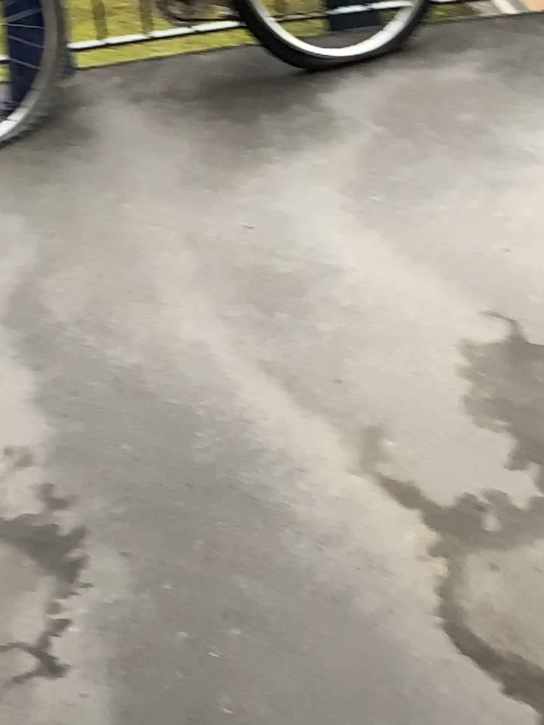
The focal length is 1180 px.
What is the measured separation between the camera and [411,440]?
1985mm

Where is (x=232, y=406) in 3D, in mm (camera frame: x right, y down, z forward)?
(-68, 78, 2090)

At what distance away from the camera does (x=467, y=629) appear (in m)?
1.67

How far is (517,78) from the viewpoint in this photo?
10.0 ft

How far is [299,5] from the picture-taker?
311cm

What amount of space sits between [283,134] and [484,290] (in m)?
0.81

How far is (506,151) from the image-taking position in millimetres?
2753

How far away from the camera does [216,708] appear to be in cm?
160

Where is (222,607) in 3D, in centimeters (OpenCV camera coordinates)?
(-7, 36, 174)

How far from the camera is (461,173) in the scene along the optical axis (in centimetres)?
269

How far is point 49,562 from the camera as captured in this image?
1.83 meters

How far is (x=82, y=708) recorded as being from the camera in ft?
5.30

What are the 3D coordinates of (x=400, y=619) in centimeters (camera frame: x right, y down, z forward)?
(18, 36, 170)

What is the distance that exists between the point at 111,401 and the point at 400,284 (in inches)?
24.9
